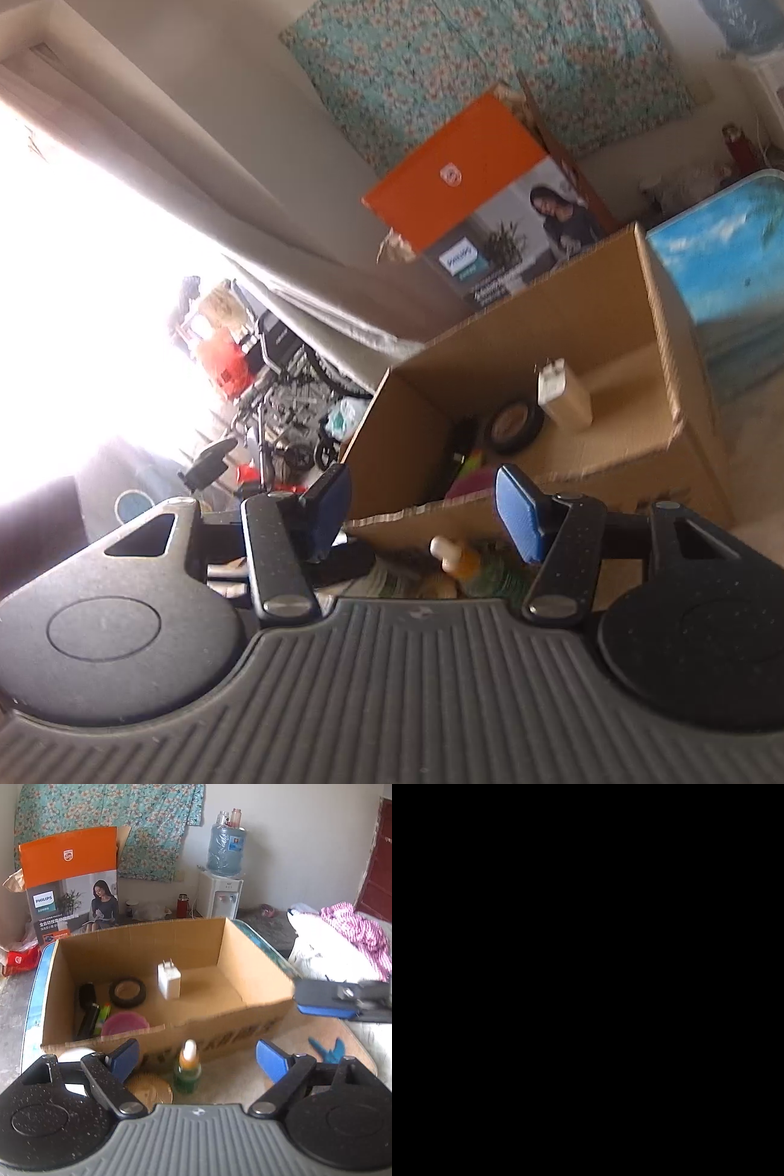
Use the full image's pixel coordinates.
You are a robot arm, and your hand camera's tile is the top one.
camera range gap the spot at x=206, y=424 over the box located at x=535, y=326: 2.1 metres.
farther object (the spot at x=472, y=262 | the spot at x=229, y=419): The spot at x=229, y=419.
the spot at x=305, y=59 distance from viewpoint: 1.5 metres.
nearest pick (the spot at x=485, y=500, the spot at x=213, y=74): The spot at x=485, y=500.
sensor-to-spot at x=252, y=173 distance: 1.4 metres.
